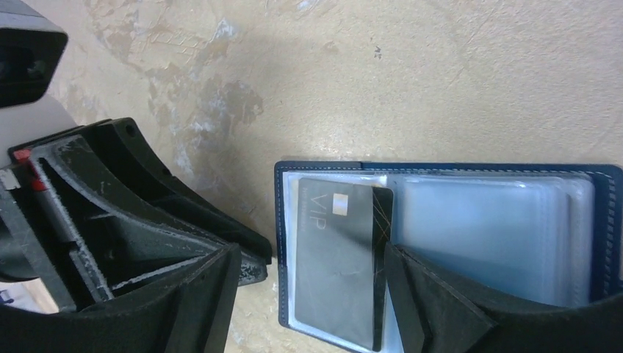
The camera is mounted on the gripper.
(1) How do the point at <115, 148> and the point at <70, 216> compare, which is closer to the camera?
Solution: The nearer one is the point at <70, 216>.
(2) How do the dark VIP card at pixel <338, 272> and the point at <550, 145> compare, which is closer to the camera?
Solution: The nearer one is the point at <550, 145>.
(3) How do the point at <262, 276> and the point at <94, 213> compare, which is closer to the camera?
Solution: The nearer one is the point at <94, 213>.
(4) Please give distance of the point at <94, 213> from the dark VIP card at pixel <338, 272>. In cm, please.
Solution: Estimated: 13 cm.
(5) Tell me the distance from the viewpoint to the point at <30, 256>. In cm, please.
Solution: About 15 cm from the camera.
